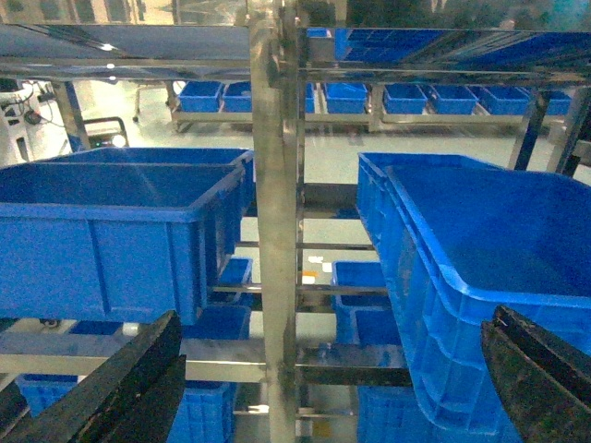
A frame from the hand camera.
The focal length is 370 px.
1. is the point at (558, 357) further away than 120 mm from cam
nope
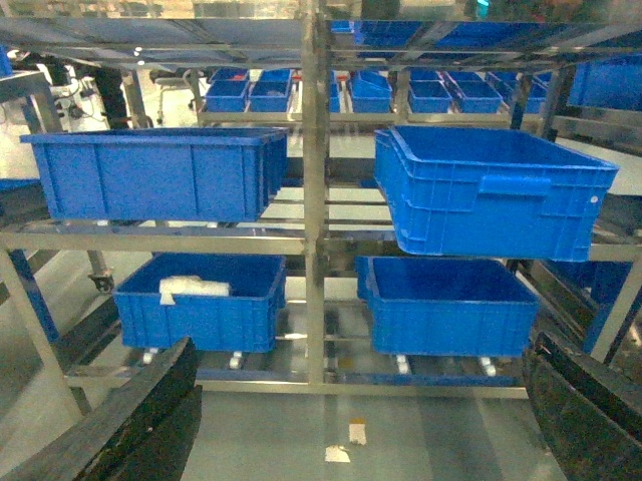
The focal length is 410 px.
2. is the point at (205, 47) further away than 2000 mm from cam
nope
